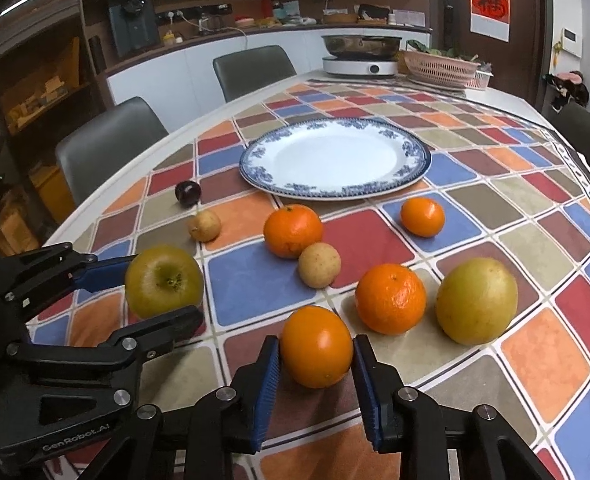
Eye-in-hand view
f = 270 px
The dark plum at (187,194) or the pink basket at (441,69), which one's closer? The dark plum.
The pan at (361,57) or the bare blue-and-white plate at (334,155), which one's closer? The bare blue-and-white plate.
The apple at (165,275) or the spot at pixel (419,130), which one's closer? The apple at (165,275).
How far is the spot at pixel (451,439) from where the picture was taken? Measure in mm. I'd estimate 51 mm.
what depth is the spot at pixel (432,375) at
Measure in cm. Its depth is about 12 cm.
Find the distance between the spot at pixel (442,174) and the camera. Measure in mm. Its depth is about 264 mm.
